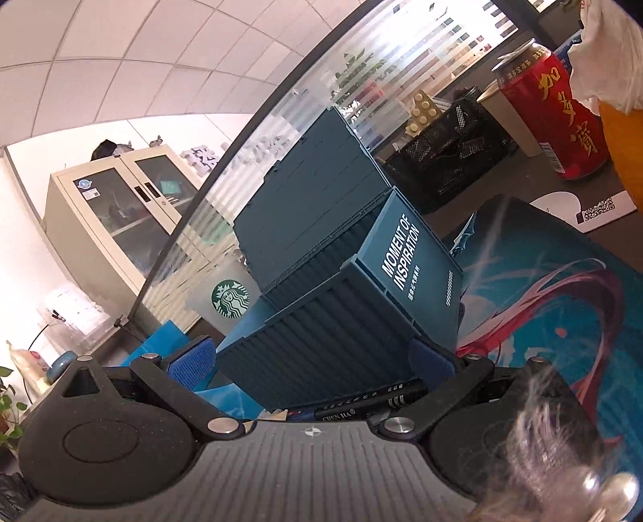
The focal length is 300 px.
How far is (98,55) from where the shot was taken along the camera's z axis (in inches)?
52.11

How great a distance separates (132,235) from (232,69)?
2.67 m

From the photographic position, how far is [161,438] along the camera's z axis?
0.05 meters

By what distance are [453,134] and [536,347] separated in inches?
15.24

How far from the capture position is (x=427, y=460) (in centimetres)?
4.5

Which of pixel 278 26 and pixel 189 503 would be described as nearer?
pixel 189 503

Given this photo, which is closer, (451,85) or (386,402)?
(386,402)

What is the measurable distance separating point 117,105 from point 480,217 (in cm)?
285.7

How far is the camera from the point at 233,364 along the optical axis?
26.8 cm

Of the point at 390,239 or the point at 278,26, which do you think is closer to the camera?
the point at 390,239

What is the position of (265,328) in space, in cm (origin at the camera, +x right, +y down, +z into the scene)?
(-3.4, 4.3, 20.8)

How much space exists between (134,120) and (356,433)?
3.13 metres

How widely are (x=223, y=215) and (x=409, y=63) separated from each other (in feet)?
1.73

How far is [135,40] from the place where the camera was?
4.889 ft

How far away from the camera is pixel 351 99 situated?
0.49 meters

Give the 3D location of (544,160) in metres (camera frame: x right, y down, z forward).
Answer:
(0.260, -0.119, 0.245)

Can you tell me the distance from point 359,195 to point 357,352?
0.13 meters

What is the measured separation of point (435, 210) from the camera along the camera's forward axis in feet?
1.42

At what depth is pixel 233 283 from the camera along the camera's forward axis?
0.56m

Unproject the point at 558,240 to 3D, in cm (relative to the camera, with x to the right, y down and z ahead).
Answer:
(17.1, -1.8, 15.5)

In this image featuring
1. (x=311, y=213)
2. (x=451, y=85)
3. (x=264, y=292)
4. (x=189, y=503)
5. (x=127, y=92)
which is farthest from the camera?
(x=127, y=92)

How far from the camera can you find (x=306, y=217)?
0.29 metres

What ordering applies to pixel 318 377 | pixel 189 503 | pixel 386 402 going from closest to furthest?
pixel 189 503
pixel 386 402
pixel 318 377
